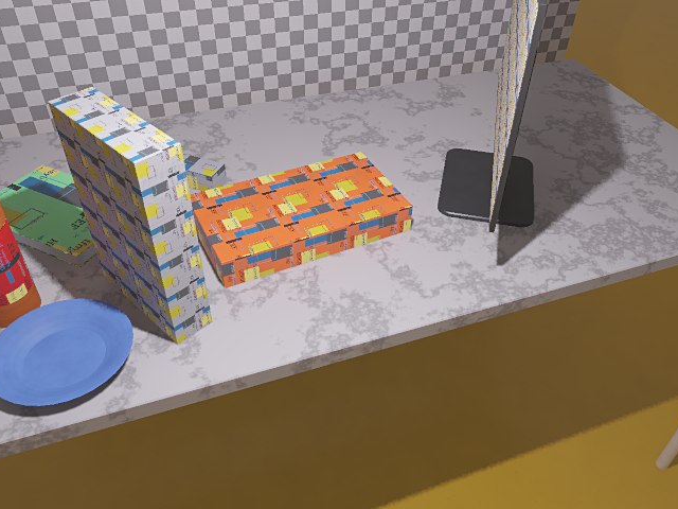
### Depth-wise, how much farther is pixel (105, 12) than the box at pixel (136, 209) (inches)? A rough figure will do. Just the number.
19

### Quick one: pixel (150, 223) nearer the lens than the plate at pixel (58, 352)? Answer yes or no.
yes

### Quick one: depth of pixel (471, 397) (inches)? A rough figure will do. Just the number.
64

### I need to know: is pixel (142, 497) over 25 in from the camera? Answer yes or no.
yes

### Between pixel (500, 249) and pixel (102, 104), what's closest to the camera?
pixel (102, 104)

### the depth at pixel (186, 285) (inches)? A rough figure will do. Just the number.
32

